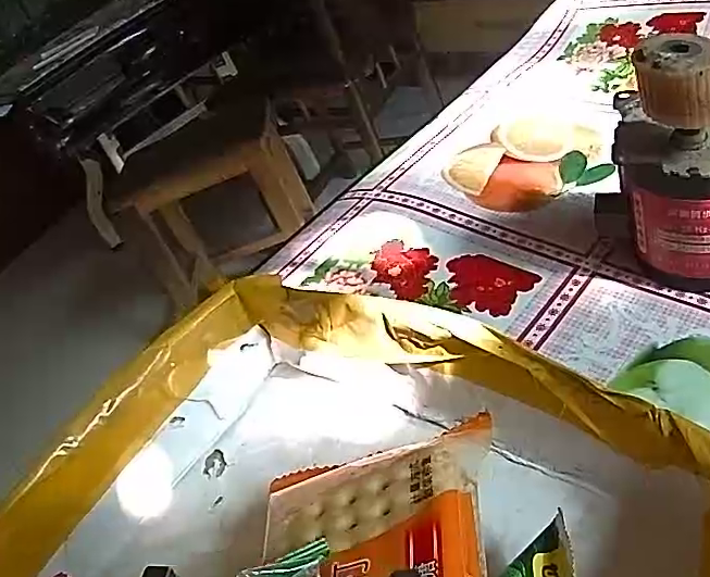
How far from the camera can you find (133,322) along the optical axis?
1.876 m

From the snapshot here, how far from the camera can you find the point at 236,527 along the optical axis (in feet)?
0.710

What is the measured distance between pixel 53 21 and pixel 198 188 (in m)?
2.008

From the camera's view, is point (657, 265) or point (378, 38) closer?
point (657, 265)

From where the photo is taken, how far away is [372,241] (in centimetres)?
31.9

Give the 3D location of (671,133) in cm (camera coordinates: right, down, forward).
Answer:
(11.3, -5.9, 21.7)

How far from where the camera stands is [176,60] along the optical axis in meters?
1.595

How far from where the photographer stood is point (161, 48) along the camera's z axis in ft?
5.100

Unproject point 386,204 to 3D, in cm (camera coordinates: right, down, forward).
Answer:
(1.6, -4.3, 33.9)

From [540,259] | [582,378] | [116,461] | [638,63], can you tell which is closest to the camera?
[582,378]

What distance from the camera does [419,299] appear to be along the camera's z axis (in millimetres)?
282

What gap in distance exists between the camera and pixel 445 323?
0.204 metres

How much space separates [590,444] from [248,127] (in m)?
1.322

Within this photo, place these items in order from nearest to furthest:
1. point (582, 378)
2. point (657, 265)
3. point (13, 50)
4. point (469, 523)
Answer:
1. point (469, 523)
2. point (582, 378)
3. point (657, 265)
4. point (13, 50)

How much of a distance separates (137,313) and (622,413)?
187.1 centimetres

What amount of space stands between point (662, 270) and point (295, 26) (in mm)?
1568

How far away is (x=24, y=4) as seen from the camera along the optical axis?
102.75 inches

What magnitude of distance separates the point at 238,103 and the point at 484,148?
130.4 centimetres

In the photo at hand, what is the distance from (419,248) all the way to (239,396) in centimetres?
10.9

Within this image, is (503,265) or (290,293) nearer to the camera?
(290,293)

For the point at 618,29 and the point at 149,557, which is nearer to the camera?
the point at 149,557

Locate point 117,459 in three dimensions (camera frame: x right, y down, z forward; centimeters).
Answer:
(-8.4, 5.9, 22.1)

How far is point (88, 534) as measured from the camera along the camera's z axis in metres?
0.214
